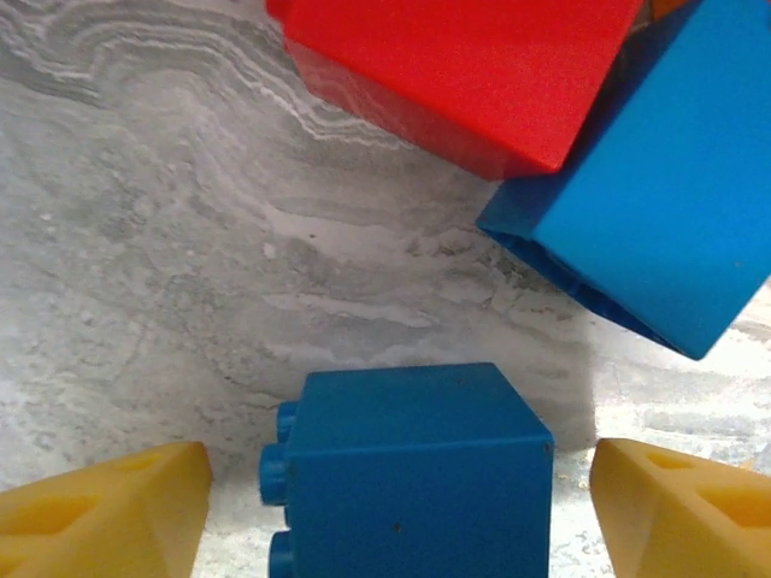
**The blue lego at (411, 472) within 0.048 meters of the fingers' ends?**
Yes.

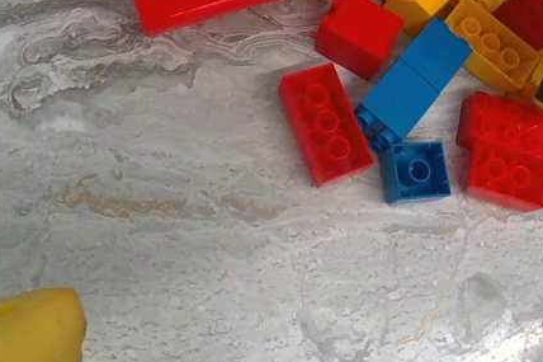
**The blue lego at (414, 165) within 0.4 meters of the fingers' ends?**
Yes.

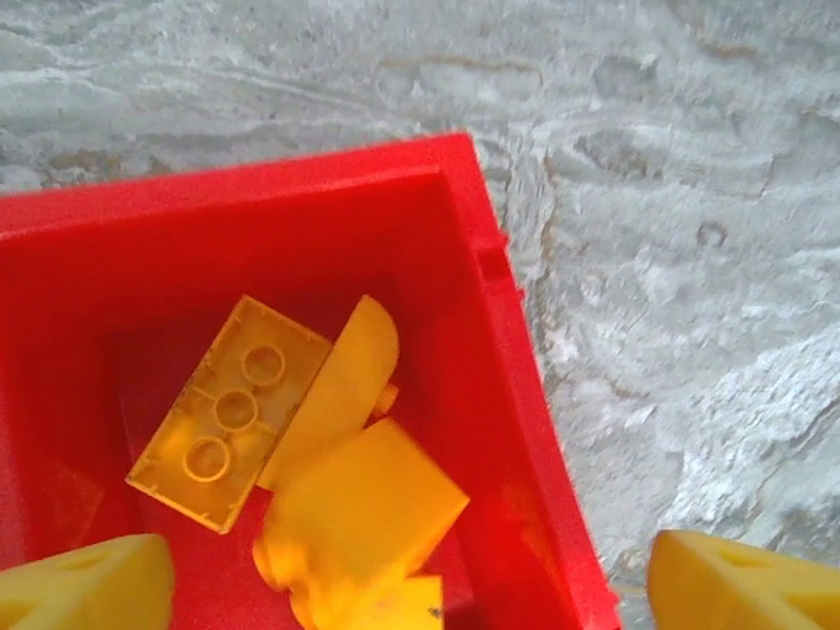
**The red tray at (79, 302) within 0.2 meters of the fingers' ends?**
Yes.

